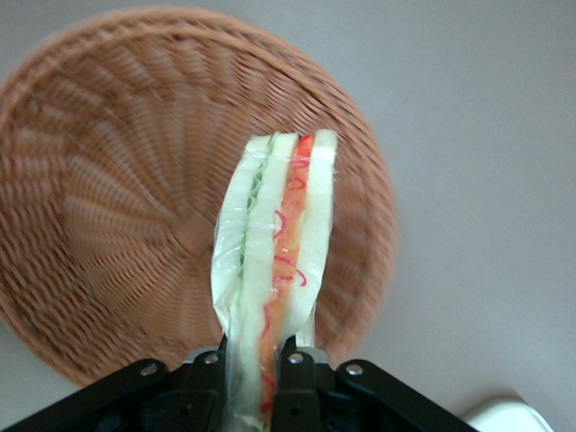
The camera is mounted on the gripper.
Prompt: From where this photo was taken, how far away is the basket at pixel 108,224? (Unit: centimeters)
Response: 27.9 cm

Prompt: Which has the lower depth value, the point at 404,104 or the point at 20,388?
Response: the point at 404,104

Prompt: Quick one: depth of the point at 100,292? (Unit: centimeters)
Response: 29.2 cm

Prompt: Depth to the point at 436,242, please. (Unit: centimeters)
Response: 30.1 cm

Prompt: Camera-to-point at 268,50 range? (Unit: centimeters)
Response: 21.1 cm

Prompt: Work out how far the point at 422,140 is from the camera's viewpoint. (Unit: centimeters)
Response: 27.9 cm

